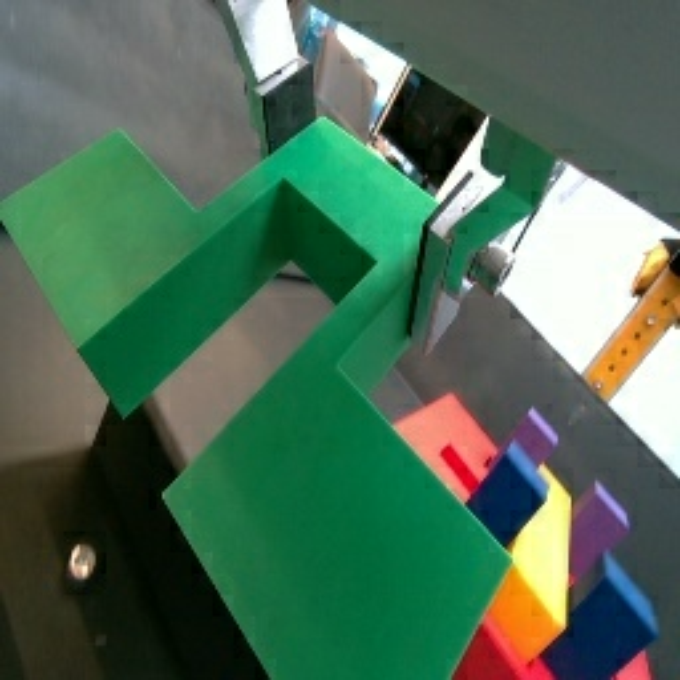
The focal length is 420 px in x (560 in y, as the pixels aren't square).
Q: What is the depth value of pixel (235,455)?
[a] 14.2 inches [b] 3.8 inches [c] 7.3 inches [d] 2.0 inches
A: b
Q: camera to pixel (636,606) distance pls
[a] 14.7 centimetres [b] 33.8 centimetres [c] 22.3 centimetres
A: c
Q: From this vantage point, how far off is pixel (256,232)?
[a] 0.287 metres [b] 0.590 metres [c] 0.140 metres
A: c
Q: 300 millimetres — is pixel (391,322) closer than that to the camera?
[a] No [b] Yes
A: b
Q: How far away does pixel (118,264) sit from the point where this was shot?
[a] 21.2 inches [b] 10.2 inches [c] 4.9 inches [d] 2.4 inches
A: c
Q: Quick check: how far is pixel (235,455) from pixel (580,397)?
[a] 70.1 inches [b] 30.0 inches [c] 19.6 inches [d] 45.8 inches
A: c
